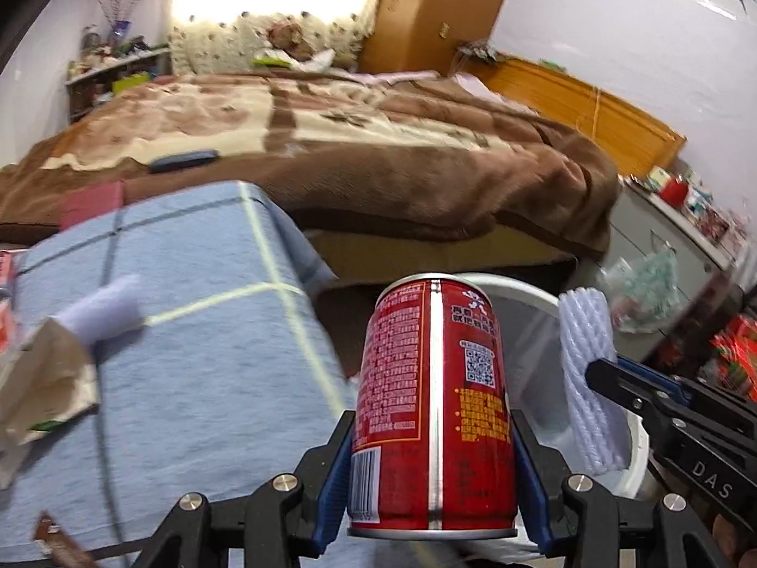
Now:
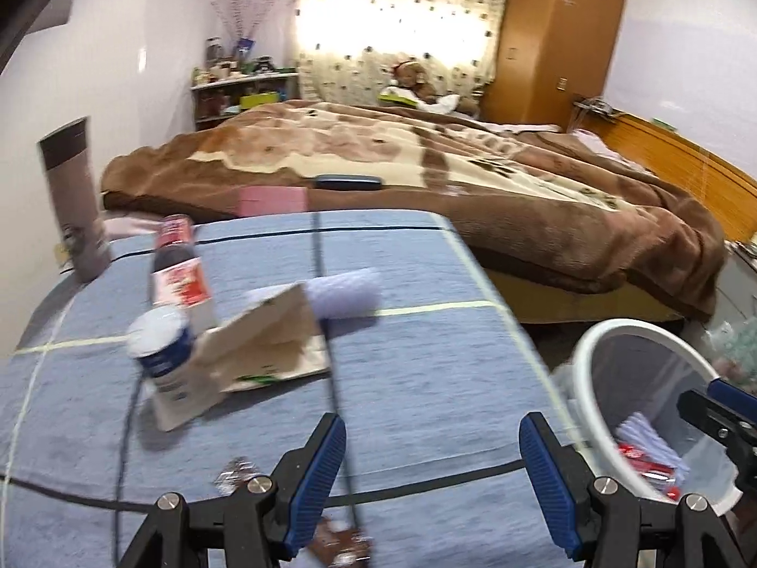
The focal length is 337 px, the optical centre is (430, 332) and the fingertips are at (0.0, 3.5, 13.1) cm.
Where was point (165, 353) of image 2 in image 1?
out of view
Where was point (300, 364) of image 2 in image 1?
[73, 402]
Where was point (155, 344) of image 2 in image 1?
out of view
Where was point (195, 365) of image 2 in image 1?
out of view
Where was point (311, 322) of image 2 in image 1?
[77, 353]
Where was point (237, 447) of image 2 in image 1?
[43, 499]
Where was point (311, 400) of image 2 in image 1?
[85, 440]
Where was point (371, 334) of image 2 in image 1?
[137, 350]
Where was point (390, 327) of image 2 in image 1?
[157, 337]
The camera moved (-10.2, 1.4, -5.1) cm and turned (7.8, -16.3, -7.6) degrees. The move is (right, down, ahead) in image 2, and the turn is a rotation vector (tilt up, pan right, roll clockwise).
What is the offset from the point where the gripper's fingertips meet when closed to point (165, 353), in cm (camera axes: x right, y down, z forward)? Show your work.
In image 1: out of view, so can't triangulate
Depth by eye ≈ 15.1 cm
Right of the camera ≈ -15.5 cm
Down from the camera ≈ 1.2 cm
From the fingertips = (right, down, depth) - fingertips = (-15.5, 1.2, 15.1) - (0.0, 3.5, 13.1) = (-15.5, -2.3, 2.0) cm
Between the fingers? no
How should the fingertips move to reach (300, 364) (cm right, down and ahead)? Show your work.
In image 1: (73, 402)
Lens distortion: too large to triangulate
Depth by eye ≈ 22.3 cm
Right of the camera ≈ -9.1 cm
Down from the camera ≈ 2.2 cm
From the fingertips = (right, down, depth) - fingertips = (-9.1, 2.2, 22.3) - (0.0, 3.5, 13.1) = (-9.1, -1.3, 9.2) cm
Between the fingers? no
